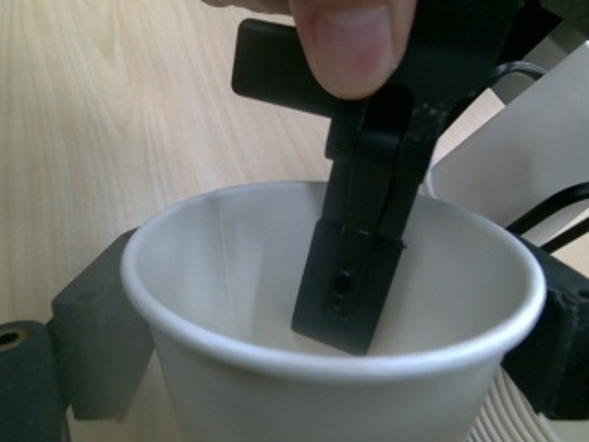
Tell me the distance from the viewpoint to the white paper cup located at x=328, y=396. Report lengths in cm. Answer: 4.8 cm.
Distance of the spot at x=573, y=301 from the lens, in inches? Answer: 2.6 in.
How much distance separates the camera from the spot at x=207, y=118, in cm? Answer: 27.6 cm.
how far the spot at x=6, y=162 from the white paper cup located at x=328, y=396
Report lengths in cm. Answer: 21.1 cm.
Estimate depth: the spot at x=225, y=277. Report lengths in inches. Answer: 3.8 in.
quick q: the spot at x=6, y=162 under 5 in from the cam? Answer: No.
